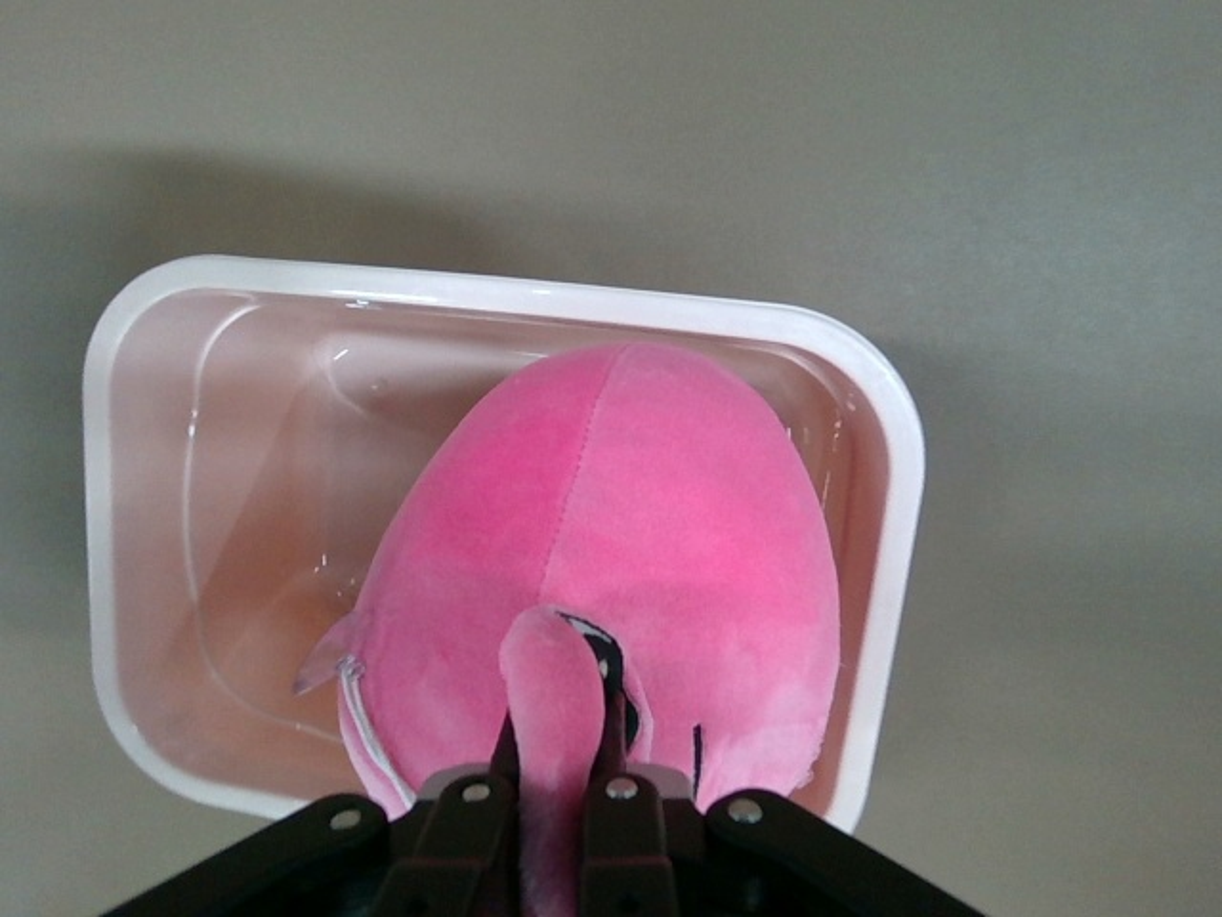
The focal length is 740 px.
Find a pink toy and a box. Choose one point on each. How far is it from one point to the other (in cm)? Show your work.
Pink toy: at (621, 497), depth: about 18.8 cm
Box: at (273, 400), depth: about 39.7 cm
Offset across the image: about 19.1 cm
Depth offset = 39.7 - 18.8 = 20.9 cm
Straight-line distance = sqrt(offset across the image^2 + depth offset^2) = sqrt(19.1^2 + 20.9^2) = 28.3 cm
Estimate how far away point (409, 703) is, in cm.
17.2
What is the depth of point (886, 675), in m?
0.277
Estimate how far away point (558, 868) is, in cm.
11.3
